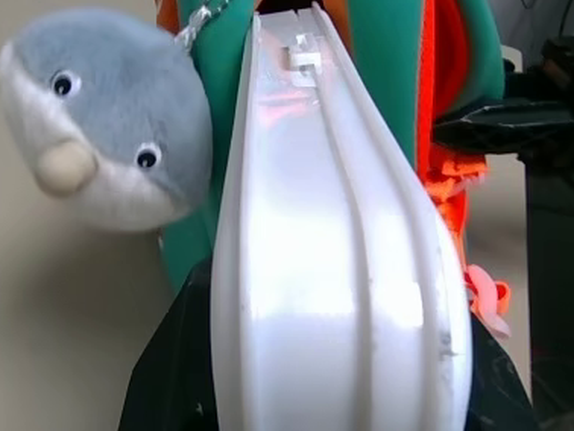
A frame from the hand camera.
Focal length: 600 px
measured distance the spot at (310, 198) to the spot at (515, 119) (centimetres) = 24.0
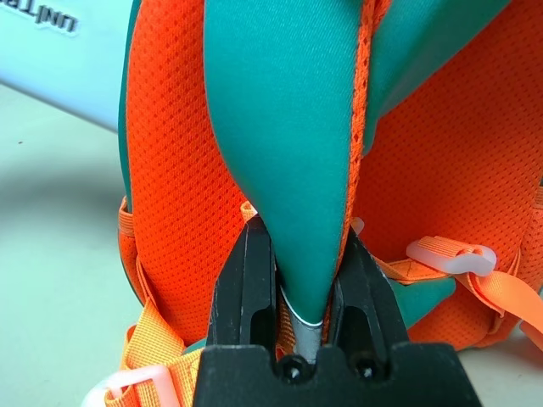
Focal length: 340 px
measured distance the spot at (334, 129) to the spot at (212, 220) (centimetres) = 7.8
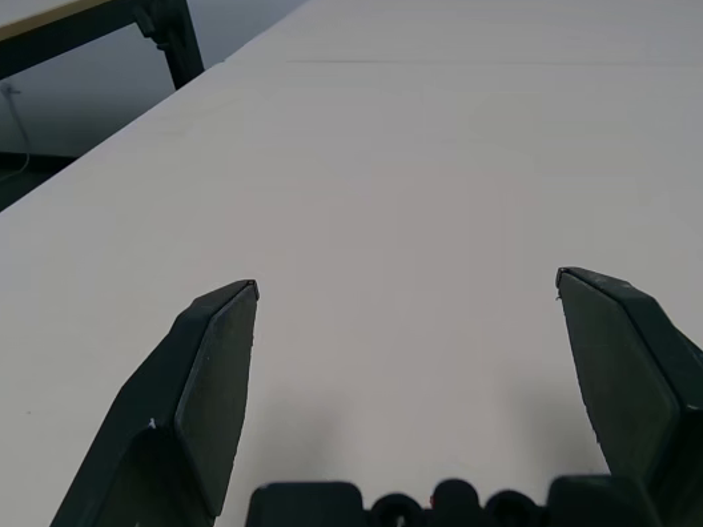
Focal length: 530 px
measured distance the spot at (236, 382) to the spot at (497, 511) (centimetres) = 6.0
